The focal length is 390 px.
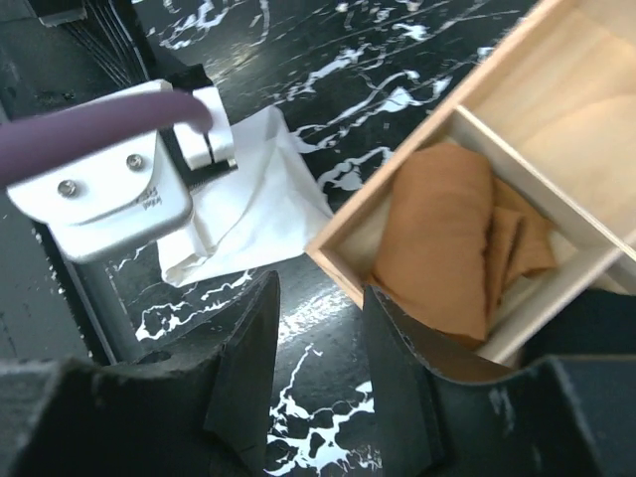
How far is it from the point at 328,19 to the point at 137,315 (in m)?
0.26

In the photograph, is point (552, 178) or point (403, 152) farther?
point (552, 178)

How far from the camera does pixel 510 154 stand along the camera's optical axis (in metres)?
0.20

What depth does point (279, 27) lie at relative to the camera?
28.2 centimetres

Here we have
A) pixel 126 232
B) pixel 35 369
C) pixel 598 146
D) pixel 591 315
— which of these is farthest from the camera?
pixel 598 146

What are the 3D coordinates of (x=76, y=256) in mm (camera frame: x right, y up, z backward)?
(-74, -4, -115)

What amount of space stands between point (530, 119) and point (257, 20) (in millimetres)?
203

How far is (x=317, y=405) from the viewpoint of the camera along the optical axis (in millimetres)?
265

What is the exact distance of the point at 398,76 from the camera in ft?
0.86

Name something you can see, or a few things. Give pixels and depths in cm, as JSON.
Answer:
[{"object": "folded brown cloth", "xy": [448, 238], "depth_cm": 20.2}, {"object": "underwear", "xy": [249, 213], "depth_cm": 27.3}]

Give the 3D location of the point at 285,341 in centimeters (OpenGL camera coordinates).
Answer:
(-2.5, -6.9, -27.2)

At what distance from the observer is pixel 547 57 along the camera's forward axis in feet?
0.78

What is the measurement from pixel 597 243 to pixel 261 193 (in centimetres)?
20.3

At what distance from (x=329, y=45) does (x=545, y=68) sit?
5.54 inches

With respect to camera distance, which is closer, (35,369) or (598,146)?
(35,369)

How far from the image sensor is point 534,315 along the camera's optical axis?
0.20 meters

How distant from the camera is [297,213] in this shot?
0.888 feet

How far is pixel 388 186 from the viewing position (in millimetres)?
227
